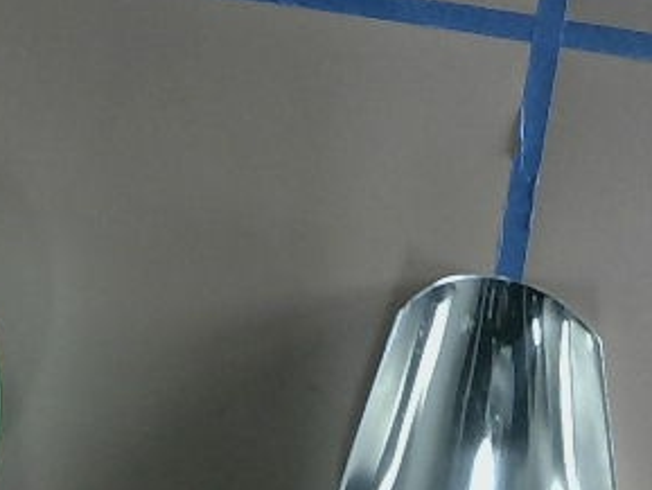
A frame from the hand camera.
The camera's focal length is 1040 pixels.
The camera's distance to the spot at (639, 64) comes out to 35.8 cm.
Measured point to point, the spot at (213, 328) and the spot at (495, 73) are 13.5 cm apart.
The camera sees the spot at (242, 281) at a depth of 38.0 cm.
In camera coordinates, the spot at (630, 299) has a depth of 36.6 cm.
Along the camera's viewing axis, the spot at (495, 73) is 36.3 cm out.
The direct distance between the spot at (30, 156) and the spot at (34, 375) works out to 7.8 cm.
